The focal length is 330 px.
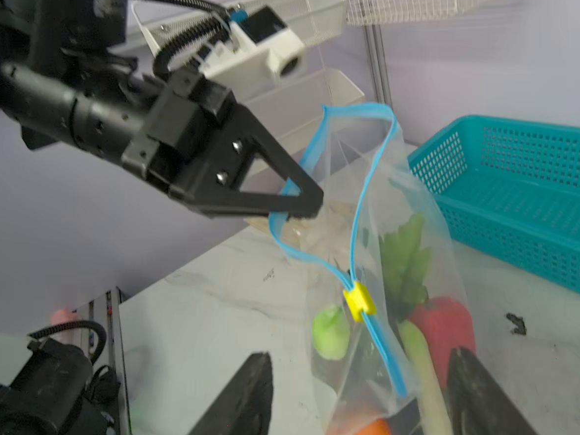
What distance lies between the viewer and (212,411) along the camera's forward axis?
0.267ft

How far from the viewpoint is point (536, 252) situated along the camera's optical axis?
0.375 metres

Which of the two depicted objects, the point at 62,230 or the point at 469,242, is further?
the point at 62,230

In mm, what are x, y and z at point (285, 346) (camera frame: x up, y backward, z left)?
(-166, -499, 1)

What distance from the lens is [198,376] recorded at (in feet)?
1.697

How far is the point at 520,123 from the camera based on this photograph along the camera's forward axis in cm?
51.9

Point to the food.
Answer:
(444, 331)

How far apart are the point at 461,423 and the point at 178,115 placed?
0.185m

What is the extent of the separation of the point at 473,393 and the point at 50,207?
74.5cm

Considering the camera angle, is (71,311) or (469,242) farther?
(71,311)

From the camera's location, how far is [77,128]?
0.747 ft

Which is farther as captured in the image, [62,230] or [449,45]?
[62,230]

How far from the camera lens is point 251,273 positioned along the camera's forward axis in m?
0.645

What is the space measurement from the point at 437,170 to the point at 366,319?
0.478 m

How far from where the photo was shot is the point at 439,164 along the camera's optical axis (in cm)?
58.7

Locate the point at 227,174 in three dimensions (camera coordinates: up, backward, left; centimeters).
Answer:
(2.6, -21.9, 3.7)

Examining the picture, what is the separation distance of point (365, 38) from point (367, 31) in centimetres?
1.8

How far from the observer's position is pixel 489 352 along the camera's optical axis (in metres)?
0.375
